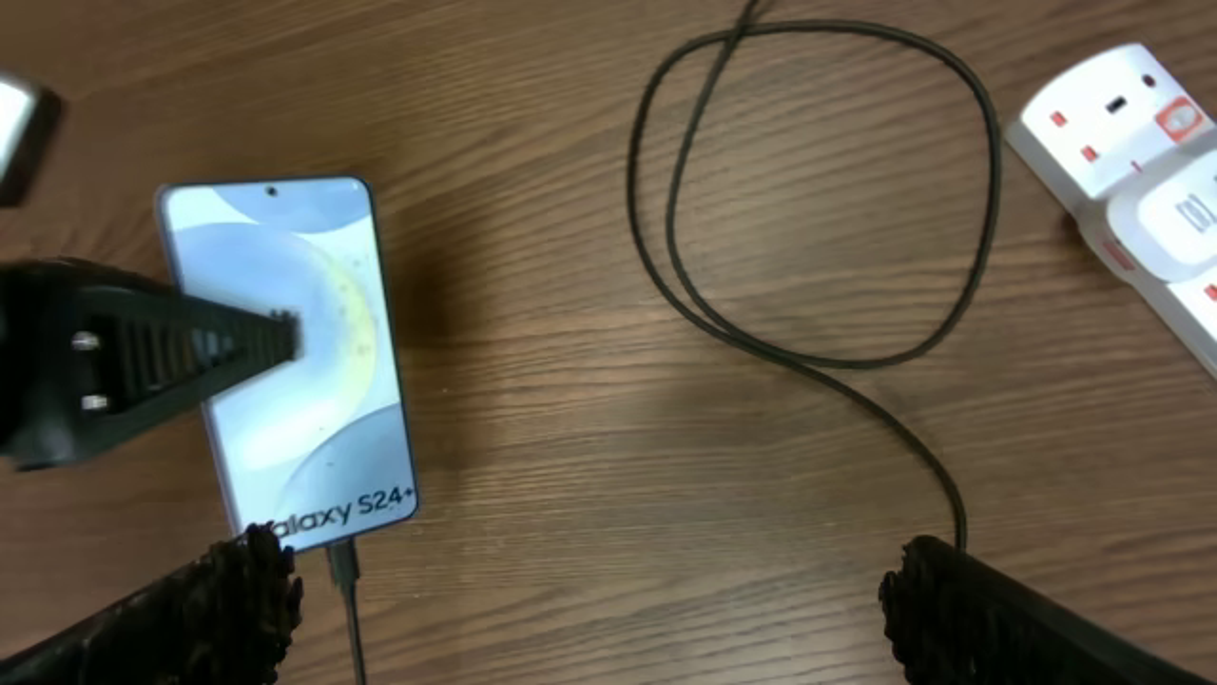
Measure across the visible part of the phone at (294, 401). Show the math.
Physical size ≈ 14.9 cm
Edges: (261, 182), (317, 545)
Apparent size = √((317 − 261)² + (545 − 182)²) = 367 px
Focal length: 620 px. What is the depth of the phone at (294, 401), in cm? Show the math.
Depth = focal length × physical size / apparent size = 620 × 14.9 / 367 = 25.2 cm
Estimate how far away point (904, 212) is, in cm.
33.4
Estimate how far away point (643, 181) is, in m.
0.360
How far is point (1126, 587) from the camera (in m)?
0.321
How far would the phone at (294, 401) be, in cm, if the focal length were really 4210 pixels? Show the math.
Depth = focal length × physical size / apparent size = 4210 × 14.9 / 367 = 170.9 cm
